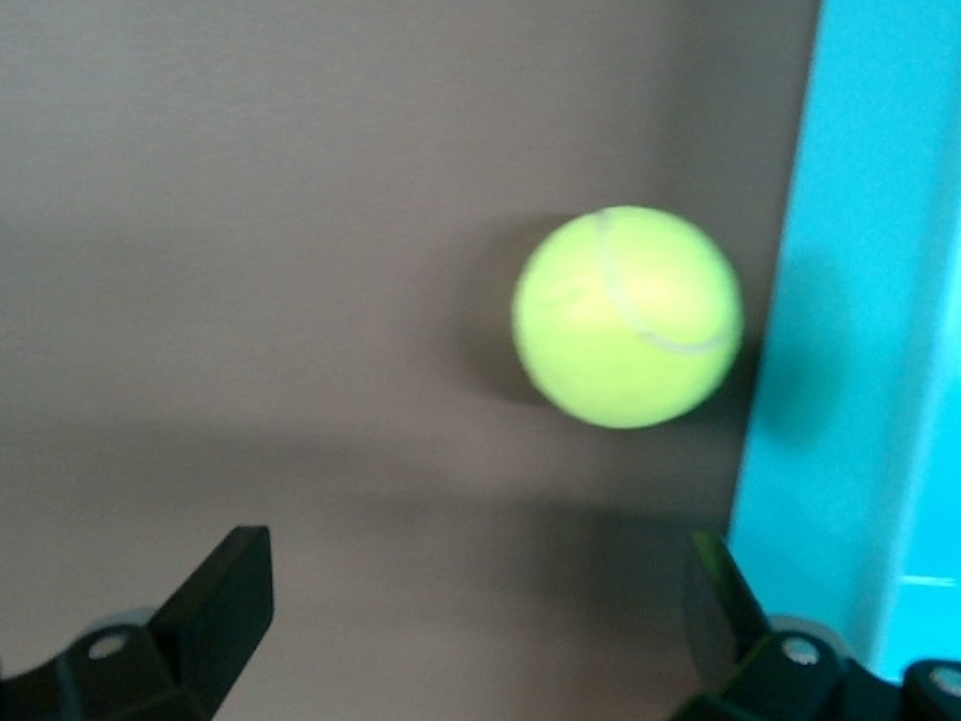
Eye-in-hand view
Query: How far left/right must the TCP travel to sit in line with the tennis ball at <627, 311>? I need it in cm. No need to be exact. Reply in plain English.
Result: For the fingers to line up with the tennis ball at <627, 311>, the hand should shift 4 centimeters right.
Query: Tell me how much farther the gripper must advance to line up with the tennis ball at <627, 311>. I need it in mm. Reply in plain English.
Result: The axial distance from the jaws to the tennis ball at <627, 311> is 32 millimeters.
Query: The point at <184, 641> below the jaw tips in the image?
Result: Yes.
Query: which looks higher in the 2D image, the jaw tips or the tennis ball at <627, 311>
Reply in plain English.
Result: The tennis ball at <627, 311> is higher in the 2D image.
